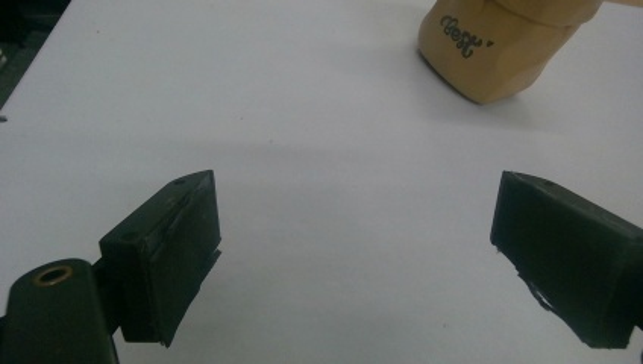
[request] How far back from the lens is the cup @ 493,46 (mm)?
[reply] Close to 189 millimeters.
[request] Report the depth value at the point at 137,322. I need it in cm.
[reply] Its depth is about 6.5 centimeters.
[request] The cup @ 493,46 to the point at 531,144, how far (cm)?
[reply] Close to 6.8 centimeters.
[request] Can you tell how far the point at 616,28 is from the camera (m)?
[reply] It's roughly 0.358 meters from the lens.
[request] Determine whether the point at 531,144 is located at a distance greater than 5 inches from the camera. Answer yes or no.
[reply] Yes
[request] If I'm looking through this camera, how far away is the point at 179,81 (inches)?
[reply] Depth: 7.0 inches.
